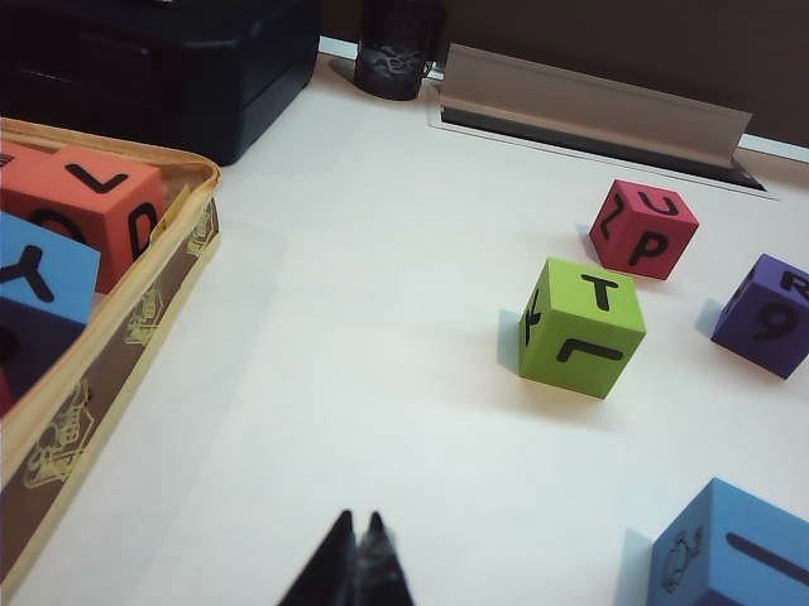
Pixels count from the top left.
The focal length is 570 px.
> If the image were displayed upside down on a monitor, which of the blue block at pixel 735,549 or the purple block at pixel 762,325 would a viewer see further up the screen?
the blue block
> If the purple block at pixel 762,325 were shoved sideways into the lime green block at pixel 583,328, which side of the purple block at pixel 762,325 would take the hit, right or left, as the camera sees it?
left
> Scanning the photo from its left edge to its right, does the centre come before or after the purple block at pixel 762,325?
before
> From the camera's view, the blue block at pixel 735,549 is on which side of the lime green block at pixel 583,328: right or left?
right
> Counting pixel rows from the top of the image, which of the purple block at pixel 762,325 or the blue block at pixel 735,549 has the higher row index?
the blue block
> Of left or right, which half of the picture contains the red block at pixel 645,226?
right
